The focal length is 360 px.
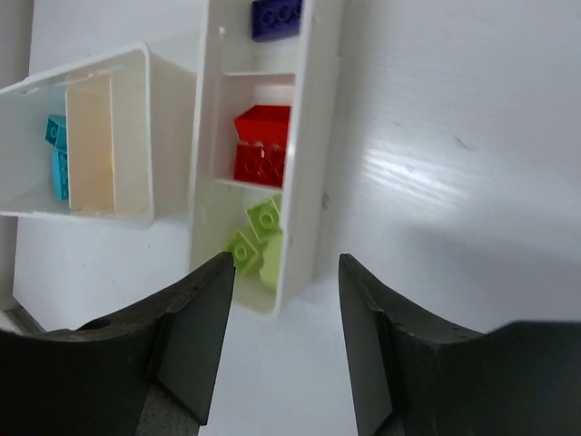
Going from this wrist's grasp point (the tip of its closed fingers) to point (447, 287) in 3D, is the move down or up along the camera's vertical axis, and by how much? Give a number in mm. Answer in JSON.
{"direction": "down", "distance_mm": 32}

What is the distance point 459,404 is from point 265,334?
0.31m

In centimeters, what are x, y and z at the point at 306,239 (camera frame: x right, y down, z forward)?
(0.6, 1.9, 27.9)

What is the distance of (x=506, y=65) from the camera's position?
0.727 feet

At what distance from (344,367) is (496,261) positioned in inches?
5.84

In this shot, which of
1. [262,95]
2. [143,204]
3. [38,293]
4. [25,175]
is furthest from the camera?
[38,293]

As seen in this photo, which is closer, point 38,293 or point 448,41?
point 448,41

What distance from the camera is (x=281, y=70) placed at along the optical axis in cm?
30.4

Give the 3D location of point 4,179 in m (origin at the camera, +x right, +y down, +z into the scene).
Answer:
(-0.362, -0.044, 0.434)

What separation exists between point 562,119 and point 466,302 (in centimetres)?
12.9

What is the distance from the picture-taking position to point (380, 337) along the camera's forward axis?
71mm

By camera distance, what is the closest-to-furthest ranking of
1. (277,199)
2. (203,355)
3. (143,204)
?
(203,355)
(277,199)
(143,204)

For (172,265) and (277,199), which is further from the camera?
(172,265)

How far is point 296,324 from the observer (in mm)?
319

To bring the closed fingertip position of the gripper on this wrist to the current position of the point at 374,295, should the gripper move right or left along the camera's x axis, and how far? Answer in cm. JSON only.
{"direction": "right", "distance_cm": 2.6}

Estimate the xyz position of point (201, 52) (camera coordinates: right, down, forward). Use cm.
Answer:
(-7.5, -12.7, 27.5)

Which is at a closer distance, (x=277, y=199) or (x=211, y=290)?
(x=211, y=290)

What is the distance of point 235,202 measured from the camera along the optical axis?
0.34m

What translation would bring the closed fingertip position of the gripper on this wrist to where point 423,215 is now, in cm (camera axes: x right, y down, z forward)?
(9.5, -1.9, 10.5)

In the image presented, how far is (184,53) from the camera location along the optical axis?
0.37m

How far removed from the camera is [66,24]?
483mm

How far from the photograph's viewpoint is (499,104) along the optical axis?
0.23 m

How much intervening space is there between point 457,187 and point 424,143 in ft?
0.13

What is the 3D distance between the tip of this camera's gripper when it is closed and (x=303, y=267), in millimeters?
137

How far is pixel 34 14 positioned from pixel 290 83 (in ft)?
1.61

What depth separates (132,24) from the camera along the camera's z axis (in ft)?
1.34

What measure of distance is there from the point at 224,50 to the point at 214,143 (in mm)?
76
